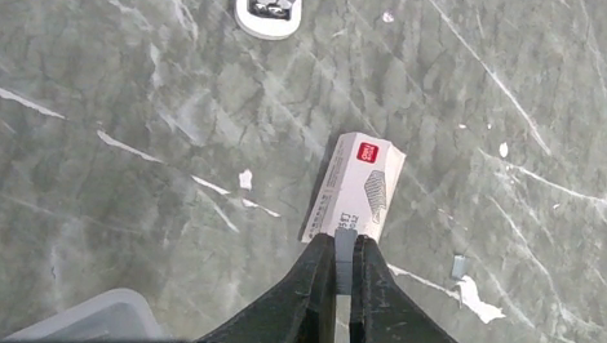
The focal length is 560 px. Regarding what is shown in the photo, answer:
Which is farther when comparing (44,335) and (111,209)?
(111,209)

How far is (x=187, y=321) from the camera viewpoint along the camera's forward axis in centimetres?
23.7

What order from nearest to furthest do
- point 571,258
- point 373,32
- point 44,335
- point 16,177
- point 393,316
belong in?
1. point 393,316
2. point 44,335
3. point 16,177
4. point 373,32
5. point 571,258

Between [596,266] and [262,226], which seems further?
[596,266]

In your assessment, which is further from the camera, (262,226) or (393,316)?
(262,226)

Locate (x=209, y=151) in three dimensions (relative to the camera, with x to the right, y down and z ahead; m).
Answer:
(-0.040, -0.009, 0.249)

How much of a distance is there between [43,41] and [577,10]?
0.290 m

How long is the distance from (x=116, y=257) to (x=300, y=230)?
0.253ft

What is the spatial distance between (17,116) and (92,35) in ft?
0.143

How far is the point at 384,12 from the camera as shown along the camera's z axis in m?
0.284

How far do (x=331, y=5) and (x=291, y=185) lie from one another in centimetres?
9.2

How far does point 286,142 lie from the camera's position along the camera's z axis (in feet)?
0.852

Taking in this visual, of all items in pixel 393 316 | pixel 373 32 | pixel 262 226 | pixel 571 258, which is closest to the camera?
pixel 393 316

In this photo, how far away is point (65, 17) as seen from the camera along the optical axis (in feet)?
0.783

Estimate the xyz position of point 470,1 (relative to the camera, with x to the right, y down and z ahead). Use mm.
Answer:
(93, -94, 302)

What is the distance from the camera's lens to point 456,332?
273 mm

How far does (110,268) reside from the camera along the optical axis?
0.231m

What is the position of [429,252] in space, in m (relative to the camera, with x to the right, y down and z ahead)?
(0.064, 0.040, 0.274)

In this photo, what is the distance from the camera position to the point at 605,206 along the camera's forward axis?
313 mm

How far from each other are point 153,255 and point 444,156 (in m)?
0.149

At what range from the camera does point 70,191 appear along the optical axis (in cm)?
23.1

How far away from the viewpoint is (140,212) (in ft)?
0.778

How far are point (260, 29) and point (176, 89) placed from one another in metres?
0.045
